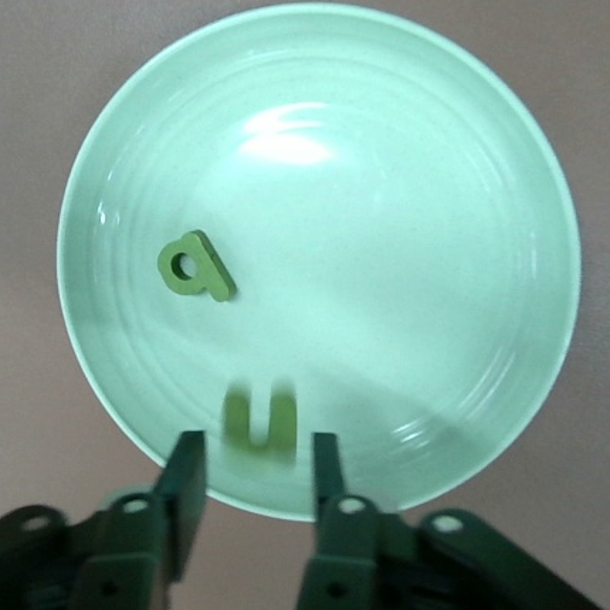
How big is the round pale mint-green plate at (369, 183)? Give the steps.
Actual span ≈ 19.7 cm
Edge pixels: (59, 288), (576, 230)
Span in pixels = √((576 − 59)² + (288 − 230)²) = 520 px
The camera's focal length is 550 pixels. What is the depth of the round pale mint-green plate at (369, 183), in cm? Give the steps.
Distance = focal length × actual span ÷ span in pixels = 550 × 19.7 ÷ 520 = 20.8 cm
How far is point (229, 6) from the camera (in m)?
0.220
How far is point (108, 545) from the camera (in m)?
0.101
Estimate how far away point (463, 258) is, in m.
0.219
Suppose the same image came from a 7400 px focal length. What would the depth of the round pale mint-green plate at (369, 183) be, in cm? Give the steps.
Distance = focal length × actual span ÷ span in pixels = 7400 × 19.7 ÷ 520 = 280.3 cm
